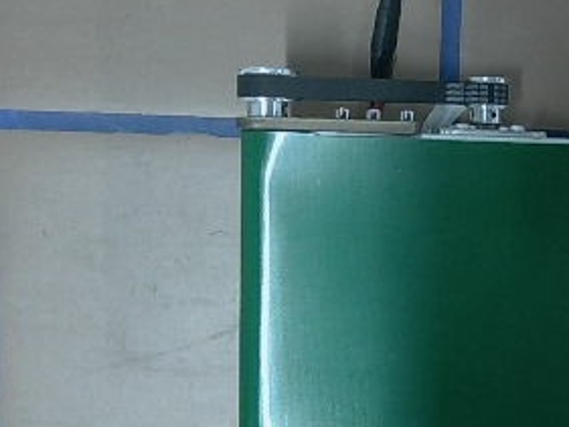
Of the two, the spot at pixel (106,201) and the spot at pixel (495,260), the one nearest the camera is the spot at pixel (495,260).
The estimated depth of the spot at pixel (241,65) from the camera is 49.0 cm.
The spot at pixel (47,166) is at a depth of 50.9 cm.
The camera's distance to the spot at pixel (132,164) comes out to 50.3 cm.
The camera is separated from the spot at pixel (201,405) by 51.3 cm.
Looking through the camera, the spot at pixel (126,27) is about 49.6 cm away.
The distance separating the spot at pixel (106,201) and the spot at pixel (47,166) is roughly 3.4 cm.
